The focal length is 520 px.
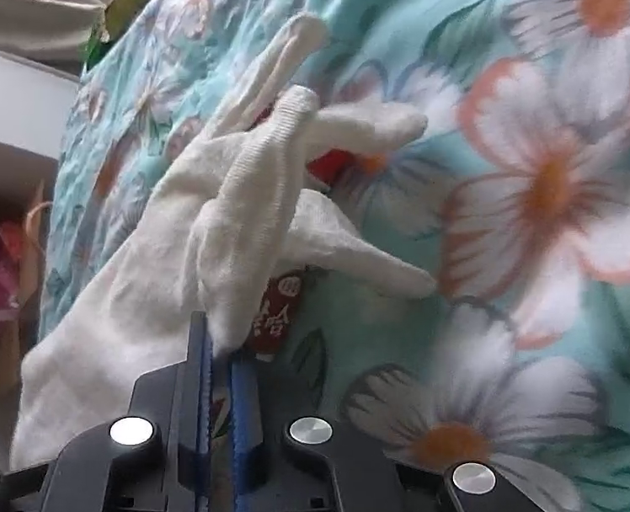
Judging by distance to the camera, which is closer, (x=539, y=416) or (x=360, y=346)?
(x=539, y=416)

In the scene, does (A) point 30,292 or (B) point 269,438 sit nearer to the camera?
(B) point 269,438

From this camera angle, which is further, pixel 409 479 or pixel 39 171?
pixel 39 171

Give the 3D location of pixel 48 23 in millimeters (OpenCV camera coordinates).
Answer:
(-693, -614, 1137)

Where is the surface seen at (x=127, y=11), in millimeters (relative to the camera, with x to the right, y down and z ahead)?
(-151, -202, 374)

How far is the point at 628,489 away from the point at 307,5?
0.209 meters

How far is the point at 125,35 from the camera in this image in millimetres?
368

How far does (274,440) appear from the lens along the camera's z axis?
86 mm

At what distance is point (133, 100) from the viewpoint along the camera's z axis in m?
0.323

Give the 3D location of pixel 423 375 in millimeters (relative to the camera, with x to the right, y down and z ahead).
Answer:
(31, 33, 141)

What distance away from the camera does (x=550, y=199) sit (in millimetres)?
123

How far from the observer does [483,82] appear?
0.468 ft

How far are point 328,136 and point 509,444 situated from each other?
0.303 ft

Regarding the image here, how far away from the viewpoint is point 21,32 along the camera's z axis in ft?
3.615

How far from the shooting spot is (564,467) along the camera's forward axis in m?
0.107

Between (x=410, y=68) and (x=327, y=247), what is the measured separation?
7.2 centimetres

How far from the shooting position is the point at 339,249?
0.441 feet

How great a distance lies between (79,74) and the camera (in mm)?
1217

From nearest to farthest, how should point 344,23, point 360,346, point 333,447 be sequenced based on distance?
point 333,447 < point 360,346 < point 344,23

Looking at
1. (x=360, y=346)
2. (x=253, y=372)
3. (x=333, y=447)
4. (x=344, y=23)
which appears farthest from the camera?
(x=344, y=23)

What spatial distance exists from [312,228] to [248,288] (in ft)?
0.094

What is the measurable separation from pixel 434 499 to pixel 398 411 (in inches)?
2.63

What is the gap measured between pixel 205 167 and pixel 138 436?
93mm
